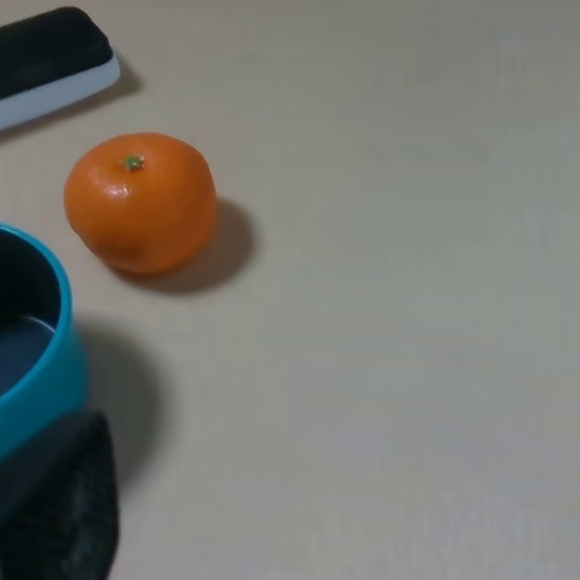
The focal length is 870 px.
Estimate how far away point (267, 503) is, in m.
0.392
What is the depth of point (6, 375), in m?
0.424
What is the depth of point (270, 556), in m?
0.377
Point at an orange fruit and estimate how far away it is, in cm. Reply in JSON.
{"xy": [140, 193], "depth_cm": 43.3}
